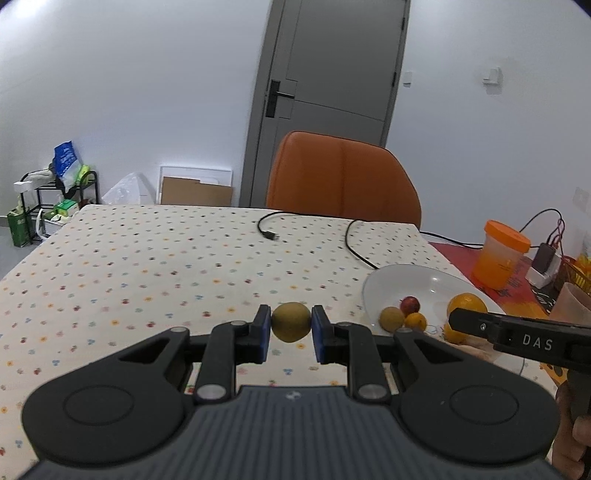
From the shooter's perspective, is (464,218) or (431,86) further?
(431,86)

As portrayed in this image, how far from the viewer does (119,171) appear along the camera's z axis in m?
1.47

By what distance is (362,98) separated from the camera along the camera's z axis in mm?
1518

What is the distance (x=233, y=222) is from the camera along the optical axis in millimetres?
456

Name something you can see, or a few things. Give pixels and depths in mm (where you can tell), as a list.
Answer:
- small orange (415, 321): 256 mm
- glass plate (424, 275)
- yellow-green round fruit (291, 322): 140 mm
- orange chair (341, 177): 720 mm
- small red fruit (410, 304): 284 mm
- tan fruit (392, 319): 256 mm

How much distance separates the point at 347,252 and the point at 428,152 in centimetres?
114.0

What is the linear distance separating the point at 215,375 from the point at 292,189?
559mm

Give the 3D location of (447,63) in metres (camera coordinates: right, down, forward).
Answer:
(0.783, -0.936, 1.007)

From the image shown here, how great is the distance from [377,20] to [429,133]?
2.896 feet

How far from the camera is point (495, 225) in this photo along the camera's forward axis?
15.76 inches

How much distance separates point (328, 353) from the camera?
0.10 m

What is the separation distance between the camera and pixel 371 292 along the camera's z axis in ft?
0.93

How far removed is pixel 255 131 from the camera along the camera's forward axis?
1.52 meters

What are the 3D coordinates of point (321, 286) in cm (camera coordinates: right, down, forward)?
(3.4, 4.7, 33.0)

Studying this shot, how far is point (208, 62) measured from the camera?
1.29 m

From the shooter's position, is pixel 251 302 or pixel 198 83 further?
pixel 198 83

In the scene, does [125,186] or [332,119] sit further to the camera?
[332,119]

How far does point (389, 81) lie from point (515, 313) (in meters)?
1.66
